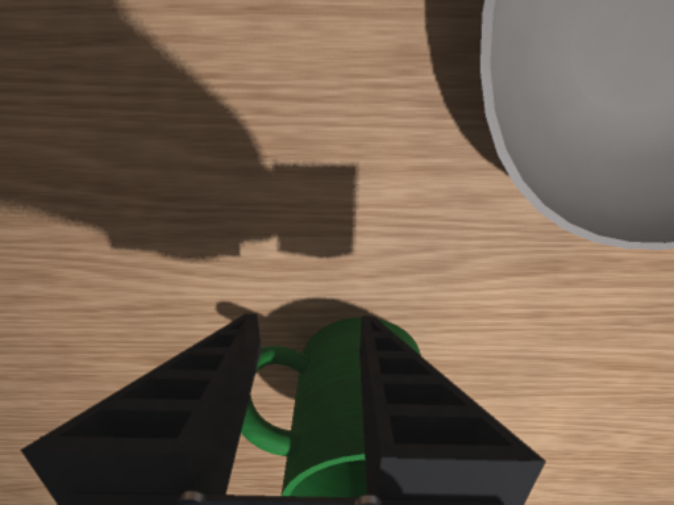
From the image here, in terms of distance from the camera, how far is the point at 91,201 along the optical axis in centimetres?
16.1

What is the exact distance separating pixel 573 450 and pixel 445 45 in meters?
0.298

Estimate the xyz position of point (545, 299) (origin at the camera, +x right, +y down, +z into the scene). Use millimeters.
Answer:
(120, 27, 185)

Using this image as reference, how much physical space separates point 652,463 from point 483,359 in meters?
0.189

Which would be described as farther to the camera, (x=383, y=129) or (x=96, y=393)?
(x=96, y=393)

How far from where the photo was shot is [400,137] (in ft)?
0.479

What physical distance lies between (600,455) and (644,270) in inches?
6.69

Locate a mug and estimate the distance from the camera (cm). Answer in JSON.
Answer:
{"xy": [320, 413], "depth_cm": 14.2}

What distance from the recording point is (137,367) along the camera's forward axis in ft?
0.694

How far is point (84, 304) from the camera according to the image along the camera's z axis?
0.189 meters

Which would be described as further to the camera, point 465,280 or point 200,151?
point 465,280

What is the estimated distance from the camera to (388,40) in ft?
0.424

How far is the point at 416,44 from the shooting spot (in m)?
0.130

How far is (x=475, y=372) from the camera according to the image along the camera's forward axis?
0.693 feet

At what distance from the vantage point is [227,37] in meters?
0.129

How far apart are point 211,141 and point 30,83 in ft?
0.252

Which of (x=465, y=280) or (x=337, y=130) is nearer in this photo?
(x=337, y=130)

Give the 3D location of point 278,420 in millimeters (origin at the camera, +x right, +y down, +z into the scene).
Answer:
(-43, 122, 234)
